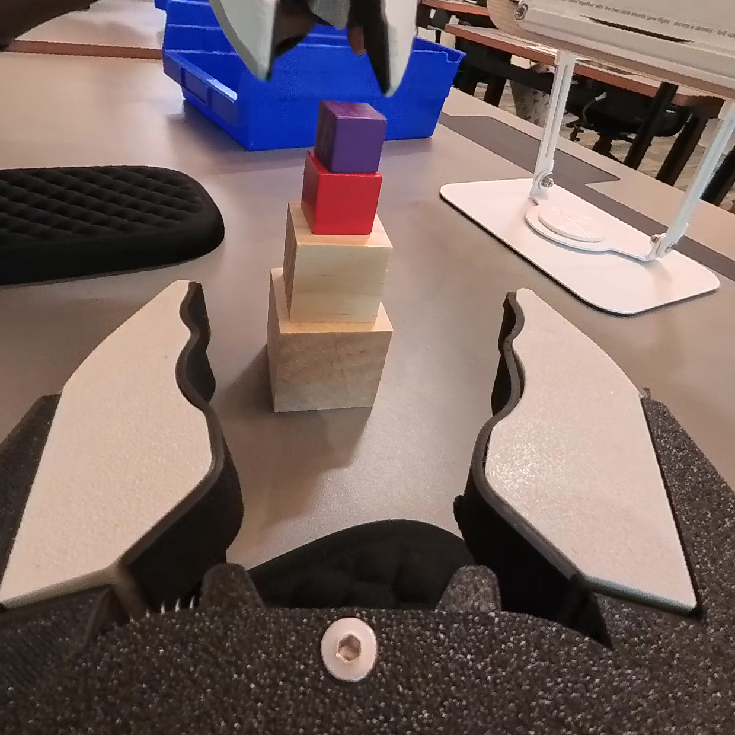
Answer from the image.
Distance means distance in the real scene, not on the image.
[request] How far from the spot at pixel (660, 415) is the spot at pixel (520, 373)?
[reply] 2.4 cm
[request] Which has more distance from the camera: the spot at pixel (520, 373) or the spot at pixel (157, 475)?
[reply] the spot at pixel (520, 373)
[request] Which is farther from the spot the photo was taken from, the spot at pixel (267, 69) or the spot at pixel (58, 355)?
[reply] the spot at pixel (58, 355)
[request] Of the two, the spot at pixel (660, 415) and the spot at pixel (299, 285), which one is farther back?
[reply] the spot at pixel (299, 285)
[request] Camera distance of the spot at pixel (141, 700)?
[reply] 4.9 cm
[request] Kindly provide the distance between the spot at pixel (157, 475) and the spot at pixel (141, 700).
[reply] 3.1 cm
